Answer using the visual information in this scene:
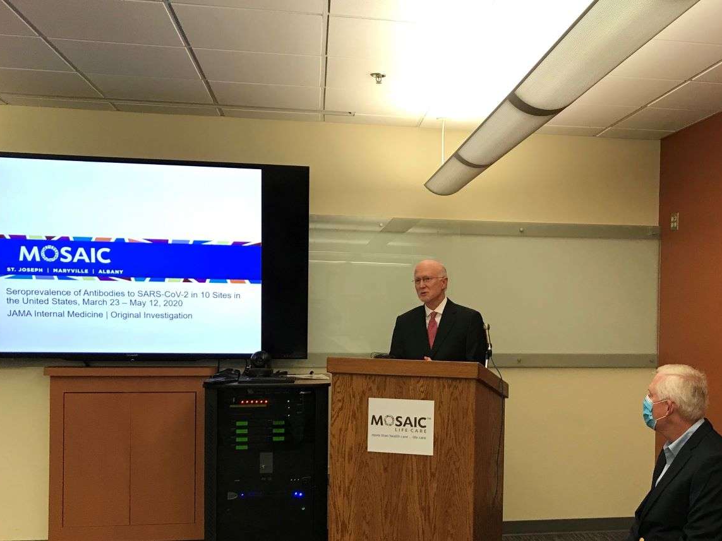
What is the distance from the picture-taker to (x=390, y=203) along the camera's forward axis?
4.19m

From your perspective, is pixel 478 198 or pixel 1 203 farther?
pixel 478 198

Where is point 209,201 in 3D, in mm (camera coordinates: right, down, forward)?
(-949, -435, 3708)

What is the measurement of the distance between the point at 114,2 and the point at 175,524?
9.79ft

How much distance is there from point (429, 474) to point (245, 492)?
4.94 feet

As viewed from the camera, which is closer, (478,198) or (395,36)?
(395,36)

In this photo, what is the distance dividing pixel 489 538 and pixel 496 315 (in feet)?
6.49

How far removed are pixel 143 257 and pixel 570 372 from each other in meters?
3.03

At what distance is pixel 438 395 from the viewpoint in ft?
7.37

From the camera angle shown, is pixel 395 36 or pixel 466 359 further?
pixel 466 359

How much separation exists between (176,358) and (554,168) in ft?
9.60

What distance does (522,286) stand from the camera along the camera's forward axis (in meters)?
4.25

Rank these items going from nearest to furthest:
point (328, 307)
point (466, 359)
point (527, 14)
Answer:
point (527, 14)
point (466, 359)
point (328, 307)

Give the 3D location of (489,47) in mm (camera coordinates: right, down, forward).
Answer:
(615, -1066, 2811)

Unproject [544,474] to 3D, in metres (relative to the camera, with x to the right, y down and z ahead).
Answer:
(1.30, 1.45, 4.19)

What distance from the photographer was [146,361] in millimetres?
3829

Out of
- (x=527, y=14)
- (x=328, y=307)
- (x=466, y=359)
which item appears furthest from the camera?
(x=328, y=307)

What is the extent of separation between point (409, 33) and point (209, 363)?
7.97ft

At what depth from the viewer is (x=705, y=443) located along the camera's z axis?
77.1 inches

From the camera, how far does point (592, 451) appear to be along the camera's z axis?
423 centimetres

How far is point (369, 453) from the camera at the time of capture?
7.36 ft

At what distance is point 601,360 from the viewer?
4238 mm

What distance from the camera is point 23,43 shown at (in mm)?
2910
